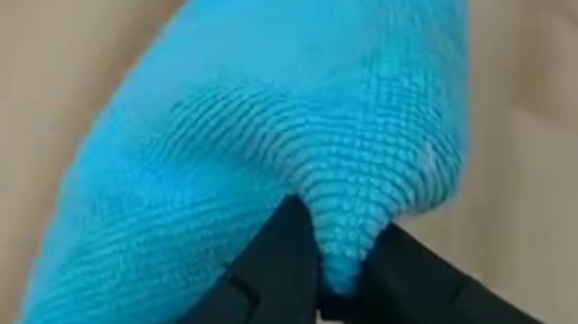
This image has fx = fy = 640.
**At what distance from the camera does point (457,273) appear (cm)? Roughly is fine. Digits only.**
8

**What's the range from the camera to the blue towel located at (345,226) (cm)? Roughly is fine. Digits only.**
9

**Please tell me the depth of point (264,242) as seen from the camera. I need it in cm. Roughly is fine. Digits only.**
9

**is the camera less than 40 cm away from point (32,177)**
yes

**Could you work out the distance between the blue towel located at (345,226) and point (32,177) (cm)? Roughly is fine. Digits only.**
17

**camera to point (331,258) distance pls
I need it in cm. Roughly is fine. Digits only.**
9

